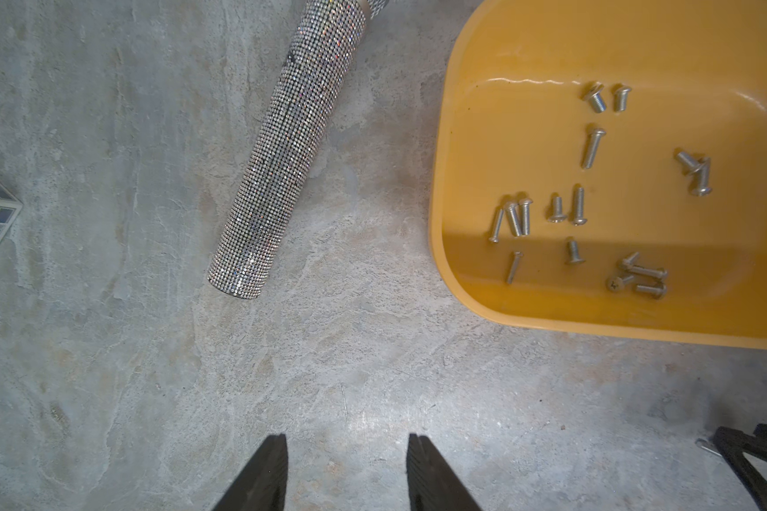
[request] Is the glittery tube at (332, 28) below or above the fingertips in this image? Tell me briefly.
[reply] The glittery tube at (332, 28) appears above the fingertips in the image.
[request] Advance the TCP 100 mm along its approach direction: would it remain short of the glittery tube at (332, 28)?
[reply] yes
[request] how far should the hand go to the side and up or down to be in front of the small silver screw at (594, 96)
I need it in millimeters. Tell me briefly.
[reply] Approximately 160 mm right and 98 mm up.
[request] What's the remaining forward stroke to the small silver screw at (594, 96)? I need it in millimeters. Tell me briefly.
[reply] About 161 mm, forward only.
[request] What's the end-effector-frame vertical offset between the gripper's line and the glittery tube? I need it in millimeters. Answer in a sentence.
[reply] Jog 130 mm up.
